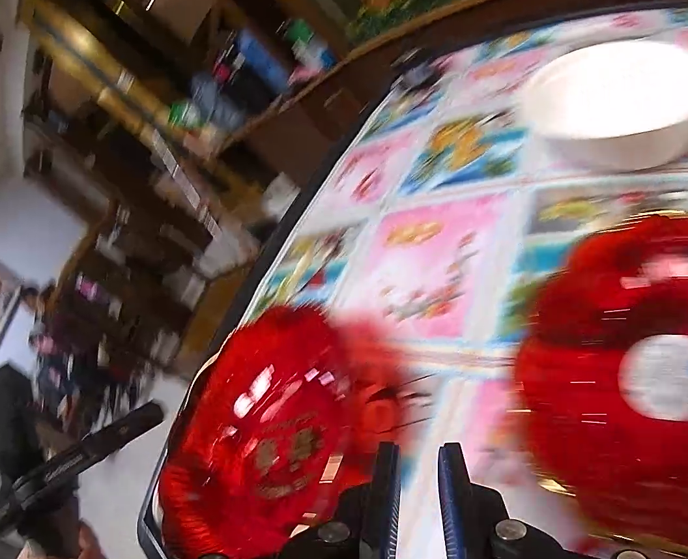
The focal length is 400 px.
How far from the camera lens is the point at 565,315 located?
0.177m

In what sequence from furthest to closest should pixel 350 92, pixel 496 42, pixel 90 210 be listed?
pixel 90 210, pixel 350 92, pixel 496 42

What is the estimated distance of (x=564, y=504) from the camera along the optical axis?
0.128m

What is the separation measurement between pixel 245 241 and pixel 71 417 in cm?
206.0

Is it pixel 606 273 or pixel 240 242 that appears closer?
pixel 606 273

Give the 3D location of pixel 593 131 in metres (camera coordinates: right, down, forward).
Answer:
(0.171, -0.115, 0.234)

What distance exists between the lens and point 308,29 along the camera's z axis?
135.2 cm

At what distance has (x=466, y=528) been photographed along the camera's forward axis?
0.069m

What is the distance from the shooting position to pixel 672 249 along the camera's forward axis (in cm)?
15.4

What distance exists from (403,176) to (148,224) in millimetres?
3544

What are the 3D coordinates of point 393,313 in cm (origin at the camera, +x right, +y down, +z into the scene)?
(3.5, 2.4, 28.3)

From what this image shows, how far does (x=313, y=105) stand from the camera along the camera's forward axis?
1526 millimetres

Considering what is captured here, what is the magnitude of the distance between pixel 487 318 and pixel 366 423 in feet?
0.318

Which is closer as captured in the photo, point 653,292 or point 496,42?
point 653,292

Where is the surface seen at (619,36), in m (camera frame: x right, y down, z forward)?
(0.311, -0.324, 0.340)

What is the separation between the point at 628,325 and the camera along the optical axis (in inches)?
6.15

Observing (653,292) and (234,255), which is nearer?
(653,292)

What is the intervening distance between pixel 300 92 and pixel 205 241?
2205 millimetres

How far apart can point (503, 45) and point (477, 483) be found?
59.6 cm

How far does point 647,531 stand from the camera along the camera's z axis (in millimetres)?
95

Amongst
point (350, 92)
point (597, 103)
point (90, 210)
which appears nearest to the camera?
point (597, 103)

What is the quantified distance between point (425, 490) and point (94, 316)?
118.79 inches

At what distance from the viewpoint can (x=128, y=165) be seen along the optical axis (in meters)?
3.479
